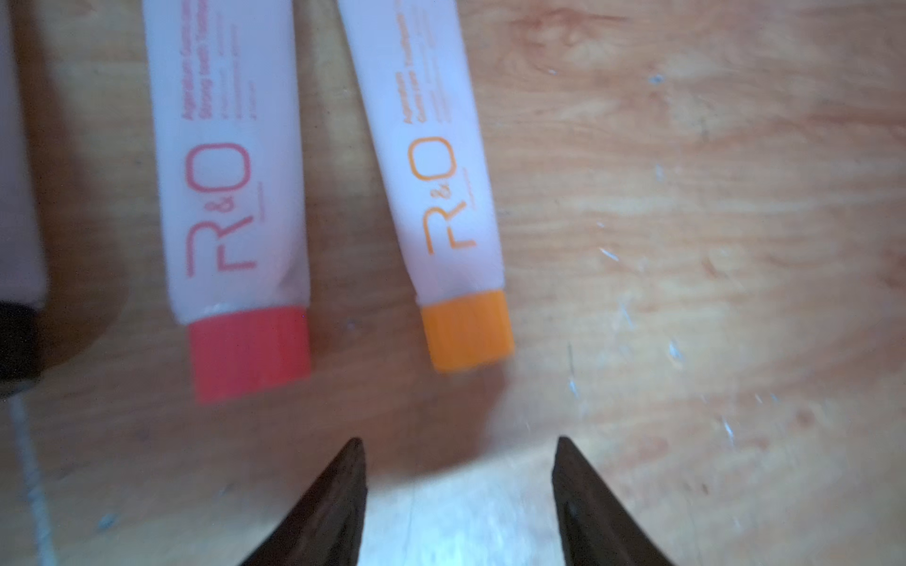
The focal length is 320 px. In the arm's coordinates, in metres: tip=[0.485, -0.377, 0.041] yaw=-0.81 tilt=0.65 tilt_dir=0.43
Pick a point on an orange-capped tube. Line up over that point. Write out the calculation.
Orange-capped tube: at (441, 195)
Spot straight below the gripper: (441, 433)
Offset right in the image ≈ -0.006 m
Offset up in the image ≈ 0.073 m
Image right, in the arm's axes = (cos(yaw), sin(yaw)) = (cos(-0.81), sin(-0.81)) = (0.689, -0.724)
Image up, in the arm's axes = (-sin(yaw), cos(yaw)) = (0.724, 0.689)
Move = offset right × image right + offset up × image up = -0.006 × (0.689, -0.724) + 0.073 × (0.724, 0.689) = (0.049, 0.055) m
Target = tip + move = (0.485, -0.377) + (0.049, 0.055) = (0.534, -0.322) m
Length of the move = √(0.049² + 0.055²) = 0.074 m
Lined up to begin with (within 0.02 m)? 0.074 ≥ 0.02, so no
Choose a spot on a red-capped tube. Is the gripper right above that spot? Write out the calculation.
Red-capped tube: at (230, 195)
Spot straight below the gripper: (441, 433)
Offset right in the image ≈ -0.062 m
Offset up in the image ≈ 0.068 m
Image right, in the arm's axes = (cos(yaw), sin(yaw)) = (cos(-0.81), sin(-0.81)) = (0.689, -0.724)
Image up, in the arm's axes = (-sin(yaw), cos(yaw)) = (0.724, 0.689)
Move = offset right × image right + offset up × image up = -0.062 × (0.689, -0.724) + 0.068 × (0.724, 0.689) = (0.007, 0.092) m
Target = tip + move = (0.485, -0.377) + (0.007, 0.092) = (0.492, -0.285) m
Length of the move = √(0.007² + 0.092²) = 0.092 m
Lined up (within 0.02 m)? 0.092 ≥ 0.02, so no
